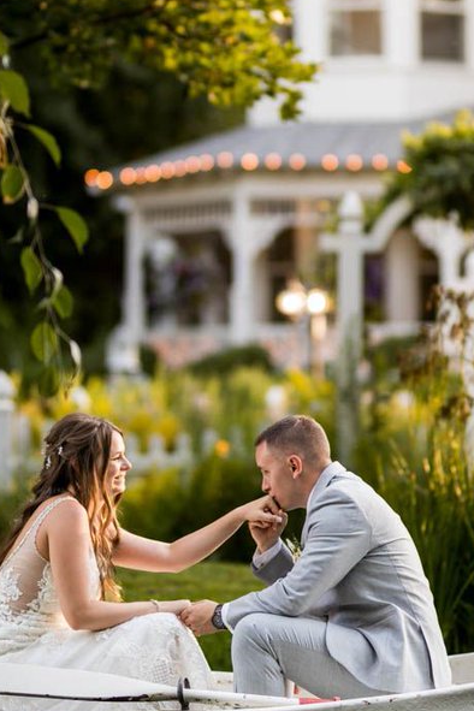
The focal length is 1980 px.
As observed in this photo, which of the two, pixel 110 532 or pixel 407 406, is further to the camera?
pixel 407 406

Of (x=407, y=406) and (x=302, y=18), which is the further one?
(x=302, y=18)

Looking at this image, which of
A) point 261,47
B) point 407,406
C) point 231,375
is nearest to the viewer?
point 261,47

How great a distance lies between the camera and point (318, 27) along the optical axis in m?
24.8

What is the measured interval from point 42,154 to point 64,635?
2213 centimetres

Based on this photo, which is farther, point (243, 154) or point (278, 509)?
point (243, 154)

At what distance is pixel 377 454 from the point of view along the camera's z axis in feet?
34.5

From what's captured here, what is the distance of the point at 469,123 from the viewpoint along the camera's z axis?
49.4ft

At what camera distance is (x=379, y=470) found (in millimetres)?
9385

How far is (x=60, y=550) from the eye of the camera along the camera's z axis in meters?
7.30

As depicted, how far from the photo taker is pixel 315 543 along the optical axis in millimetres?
7184

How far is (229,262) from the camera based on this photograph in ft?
92.6

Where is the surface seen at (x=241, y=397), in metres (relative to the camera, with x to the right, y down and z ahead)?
(0.04, 0.39, 18.49)

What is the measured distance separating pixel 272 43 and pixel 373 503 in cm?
457

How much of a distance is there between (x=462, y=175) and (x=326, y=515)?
7.68 m

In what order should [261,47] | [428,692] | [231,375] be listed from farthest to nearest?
[231,375] > [261,47] > [428,692]

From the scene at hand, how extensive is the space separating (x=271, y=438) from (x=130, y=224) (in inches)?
765

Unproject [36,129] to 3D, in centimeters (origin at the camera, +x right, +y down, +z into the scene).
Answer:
(-45, -51, 450)

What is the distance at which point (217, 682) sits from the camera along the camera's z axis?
7.91 m

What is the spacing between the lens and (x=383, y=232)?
19.1 metres

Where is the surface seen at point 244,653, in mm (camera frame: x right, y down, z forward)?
(30, 1102, 7390)

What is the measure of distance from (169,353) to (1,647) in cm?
1785

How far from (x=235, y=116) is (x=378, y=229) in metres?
14.8
